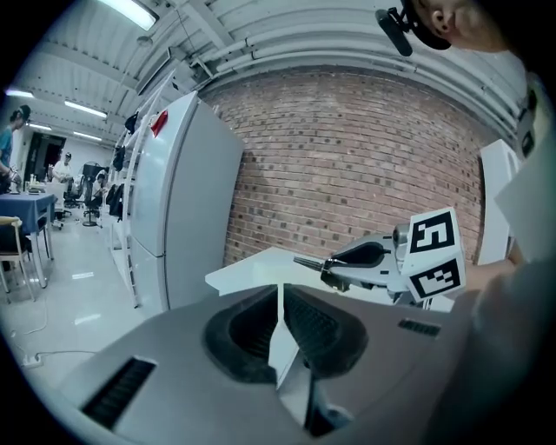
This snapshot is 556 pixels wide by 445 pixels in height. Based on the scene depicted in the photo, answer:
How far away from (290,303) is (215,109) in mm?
1708

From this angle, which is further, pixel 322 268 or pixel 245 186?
pixel 245 186

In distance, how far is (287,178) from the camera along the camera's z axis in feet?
2.964

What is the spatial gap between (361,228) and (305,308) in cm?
84.8

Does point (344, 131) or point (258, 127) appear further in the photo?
point (258, 127)

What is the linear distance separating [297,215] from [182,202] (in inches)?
27.16

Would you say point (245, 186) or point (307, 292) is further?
point (245, 186)

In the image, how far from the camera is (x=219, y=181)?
79.6cm

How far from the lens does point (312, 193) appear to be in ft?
2.790

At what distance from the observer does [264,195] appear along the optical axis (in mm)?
960

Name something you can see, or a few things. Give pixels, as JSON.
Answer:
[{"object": "clip", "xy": [305, 260]}]

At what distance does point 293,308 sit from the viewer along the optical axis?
89 millimetres

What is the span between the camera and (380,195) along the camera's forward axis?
0.709 meters

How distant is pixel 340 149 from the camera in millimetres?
781

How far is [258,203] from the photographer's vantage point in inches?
38.37

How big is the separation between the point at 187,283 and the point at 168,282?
0.451 feet

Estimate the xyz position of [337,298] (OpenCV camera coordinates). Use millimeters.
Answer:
(39, 50, 75)

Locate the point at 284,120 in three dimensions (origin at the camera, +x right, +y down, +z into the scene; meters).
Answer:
(0.050, -0.818, 0.901)
